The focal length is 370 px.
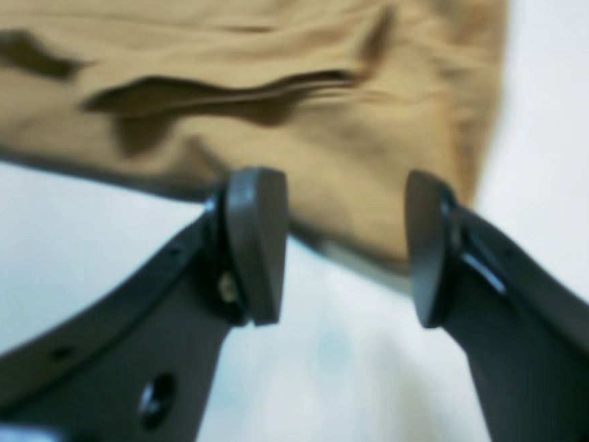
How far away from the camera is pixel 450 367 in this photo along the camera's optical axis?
0.147 metres

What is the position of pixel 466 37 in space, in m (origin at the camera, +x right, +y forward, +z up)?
(0.086, 0.175, 0.091)

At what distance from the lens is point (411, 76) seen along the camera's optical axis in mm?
175

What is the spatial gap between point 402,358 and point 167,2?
241mm

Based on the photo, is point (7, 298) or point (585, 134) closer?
point (585, 134)

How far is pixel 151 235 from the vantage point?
0.201 m

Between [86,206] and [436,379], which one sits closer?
[436,379]

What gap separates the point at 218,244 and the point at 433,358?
0.113 m

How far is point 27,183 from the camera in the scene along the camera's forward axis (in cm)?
23.4

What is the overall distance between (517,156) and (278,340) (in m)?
0.138

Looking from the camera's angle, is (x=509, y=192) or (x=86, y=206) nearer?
(x=509, y=192)

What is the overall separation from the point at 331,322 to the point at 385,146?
81mm

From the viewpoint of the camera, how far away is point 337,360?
16.2 centimetres

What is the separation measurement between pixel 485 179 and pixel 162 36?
0.196 meters

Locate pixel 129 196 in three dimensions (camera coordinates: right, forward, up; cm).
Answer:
(-8.5, 20.8, 1.3)

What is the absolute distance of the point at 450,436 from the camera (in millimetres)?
141

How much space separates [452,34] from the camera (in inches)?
6.98

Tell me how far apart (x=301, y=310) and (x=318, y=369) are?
27 mm

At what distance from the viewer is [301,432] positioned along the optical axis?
0.523ft

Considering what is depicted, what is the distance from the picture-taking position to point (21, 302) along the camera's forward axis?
0.218 metres

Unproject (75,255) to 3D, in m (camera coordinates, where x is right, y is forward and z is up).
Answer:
(-0.115, 0.215, -0.019)
